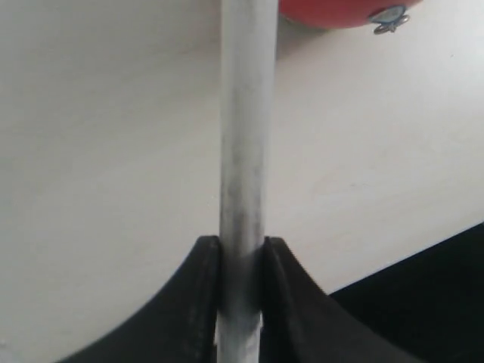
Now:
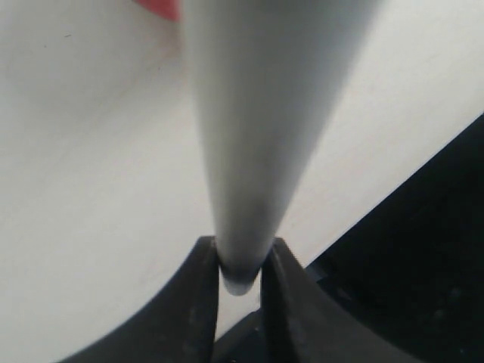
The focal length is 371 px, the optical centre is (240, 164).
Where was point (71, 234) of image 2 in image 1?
[60, 183]
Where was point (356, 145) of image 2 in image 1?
[395, 196]
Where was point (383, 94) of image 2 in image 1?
[436, 154]
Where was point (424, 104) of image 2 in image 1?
[469, 180]
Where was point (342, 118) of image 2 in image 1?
[392, 164]
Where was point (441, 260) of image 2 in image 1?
[414, 342]
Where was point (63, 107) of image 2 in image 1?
[110, 39]
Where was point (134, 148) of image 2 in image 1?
[170, 114]
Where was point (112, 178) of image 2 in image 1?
[133, 138]
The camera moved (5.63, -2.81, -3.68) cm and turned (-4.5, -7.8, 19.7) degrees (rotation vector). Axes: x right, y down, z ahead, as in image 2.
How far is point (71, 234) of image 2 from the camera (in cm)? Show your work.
Match in image 1: (60, 183)
Lens distortion: small
Corrected for the turn = (60, 183) rotated by (4.5, 7.8, -19.7) degrees = (130, 202)
Parallax in x = 130 - 71 = 59 px
Pixels from centre = 130 - 240 = -110 px
Depth = (focal length × move right - pixels from centre × move ahead) / parallax = (371 × 5.63 - (-110) × (-3.68)) / 59 = (2088.73 - 404.8) / 59 = 1683.93 / 59 = 28.5 cm
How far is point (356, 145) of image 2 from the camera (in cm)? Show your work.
Match in image 1: (395, 196)
Lens distortion: small
Corrected for the turn = (395, 196) rotated by (4.5, 7.8, -19.7) degrees = (455, 101)
Parallax in x = 455 - 356 = 99 px
Pixels from centre = 455 - 240 = 215 px
Depth = (focal length × move right - pixels from centre × move ahead) / parallax = (371 × 5.63 - 215 × (-3.68)) / 99 = (2088.73 - (-791.2)) / 99 = 2879.93 / 99 = 29.1 cm
